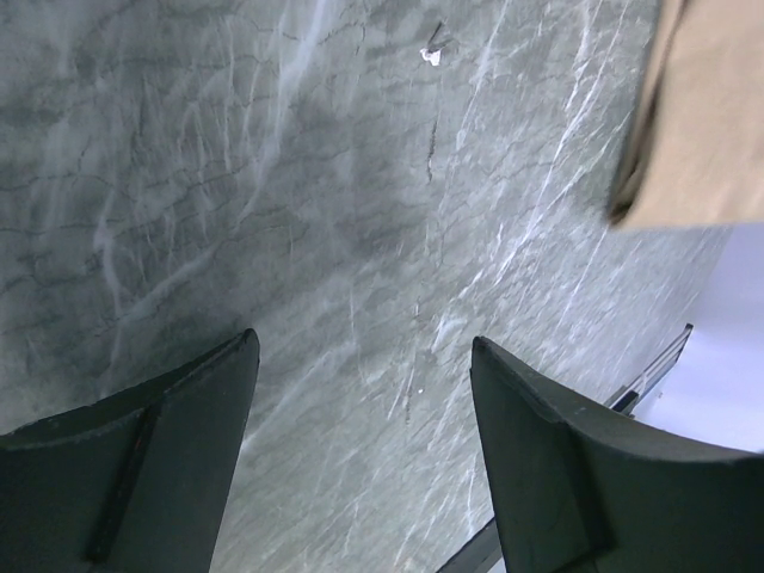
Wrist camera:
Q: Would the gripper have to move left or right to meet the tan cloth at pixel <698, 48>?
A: Right.
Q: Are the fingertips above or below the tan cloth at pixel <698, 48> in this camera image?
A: Below.
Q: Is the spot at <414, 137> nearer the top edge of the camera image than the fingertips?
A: Yes.
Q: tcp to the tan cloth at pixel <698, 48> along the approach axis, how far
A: Roughly 0.192 meters.
